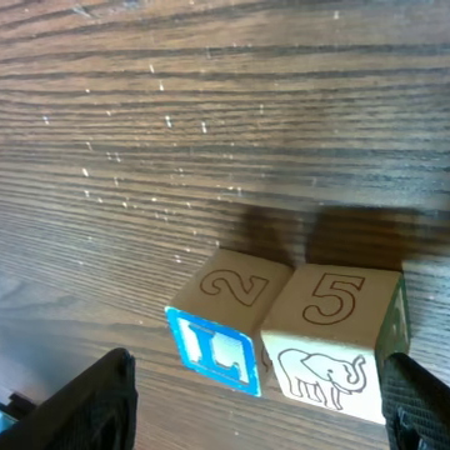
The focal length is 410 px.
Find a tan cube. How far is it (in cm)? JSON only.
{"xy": [338, 319], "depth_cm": 10.2}
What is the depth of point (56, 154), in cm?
15.8
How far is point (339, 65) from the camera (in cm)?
9.0
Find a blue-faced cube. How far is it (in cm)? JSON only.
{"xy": [220, 305], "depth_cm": 12.0}
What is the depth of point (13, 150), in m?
0.171
